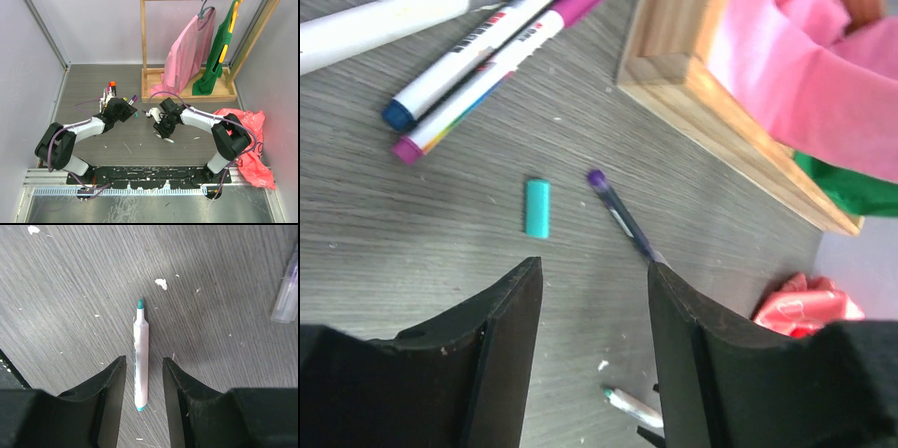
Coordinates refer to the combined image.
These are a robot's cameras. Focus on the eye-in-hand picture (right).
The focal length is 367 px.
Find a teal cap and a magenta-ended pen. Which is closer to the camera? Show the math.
Teal cap: at (538, 206), depth ≈ 19.3 cm
Magenta-ended pen: at (478, 94), depth ≈ 15.6 cm
Comparison: 15.6 < 19.3
Closer to the camera: magenta-ended pen
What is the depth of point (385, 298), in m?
0.158
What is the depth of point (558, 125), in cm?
20.1
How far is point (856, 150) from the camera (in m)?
0.292
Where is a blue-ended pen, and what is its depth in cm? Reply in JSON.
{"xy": [459, 65], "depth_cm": 14.9}
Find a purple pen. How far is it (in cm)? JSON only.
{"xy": [621, 214], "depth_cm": 24.2}
